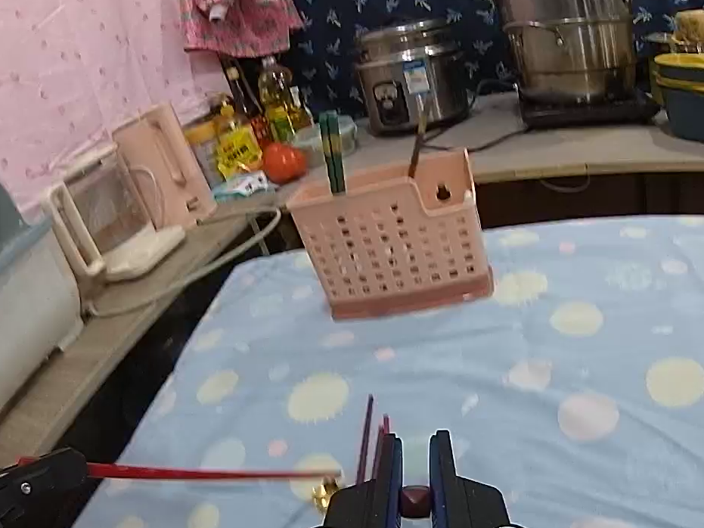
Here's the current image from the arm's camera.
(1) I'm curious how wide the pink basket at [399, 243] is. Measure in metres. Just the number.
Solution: 0.181
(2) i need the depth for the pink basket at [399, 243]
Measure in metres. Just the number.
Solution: 0.465
